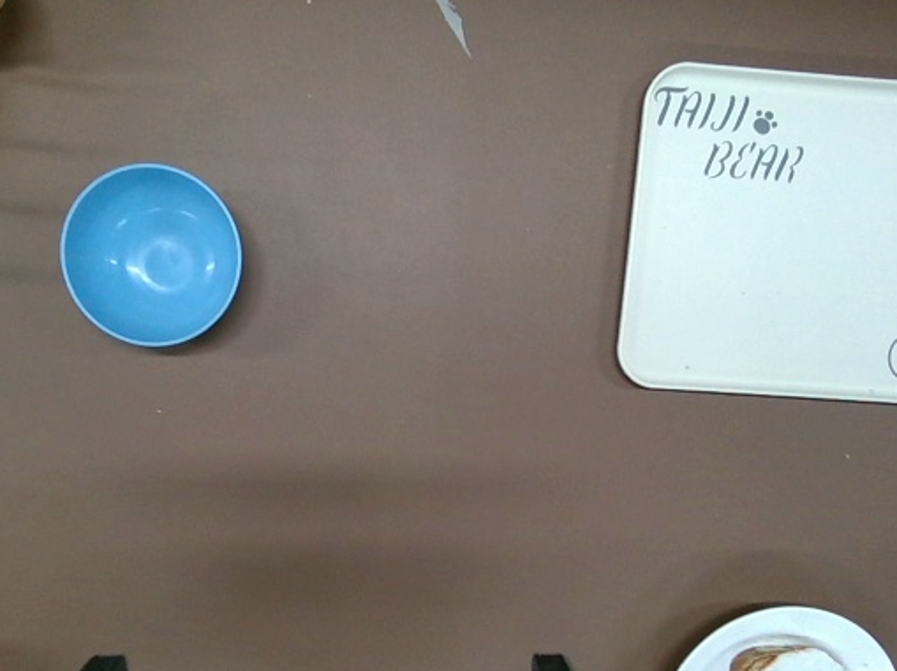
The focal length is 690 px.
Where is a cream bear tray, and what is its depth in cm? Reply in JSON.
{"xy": [779, 279], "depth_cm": 57.9}
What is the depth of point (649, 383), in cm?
58.5
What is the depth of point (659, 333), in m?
0.582
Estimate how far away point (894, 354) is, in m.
0.591
